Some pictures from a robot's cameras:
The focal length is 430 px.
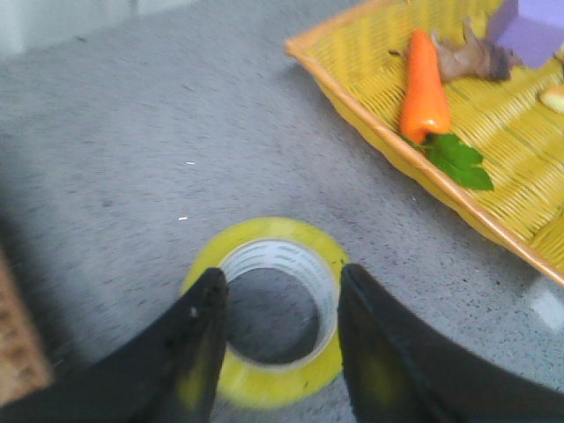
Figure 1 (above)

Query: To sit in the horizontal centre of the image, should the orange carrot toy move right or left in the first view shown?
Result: left
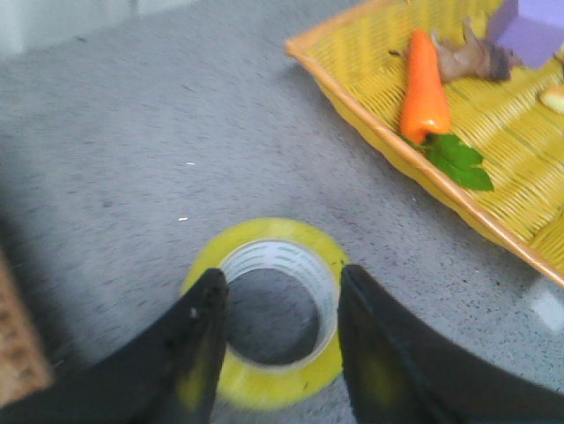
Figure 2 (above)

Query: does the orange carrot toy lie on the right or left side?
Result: right
